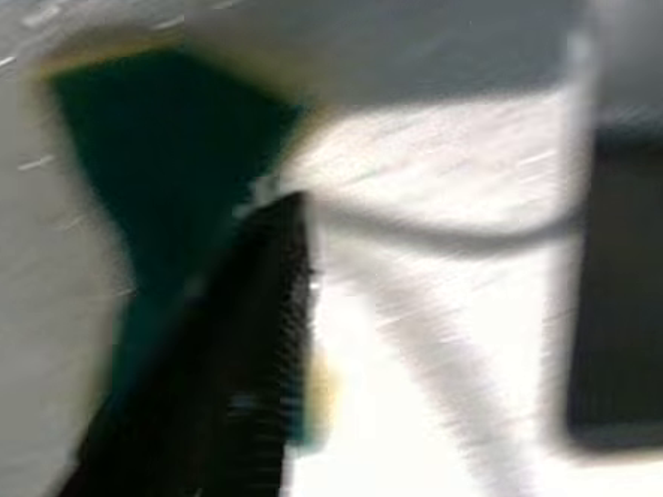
### How much distance separates the camera from the surface at (526,11), in mm?
210 millimeters or so.

### From the camera, how far is the surface at (436,78), in mm?
Depth: 216 millimeters.

### How far does the surface at (220,63) lie from the point of view of this shot, in mm?
Maybe 209 millimeters.

### How far is the surface at (114,175) from where the picture was taken, in mm?
Around 185 millimeters.

### Which one is closer to the lens, the surface at (168,26) or the surface at (395,419), in this image?
The surface at (168,26) sits closer.

### Compute the depth of the surface at (347,256) in camera coordinates. Give it in mm.
Roughly 233 millimeters from the viewpoint.

### How far is the surface at (168,26) to the surface at (436,78), in mm?
Best guess: 57 millimeters.

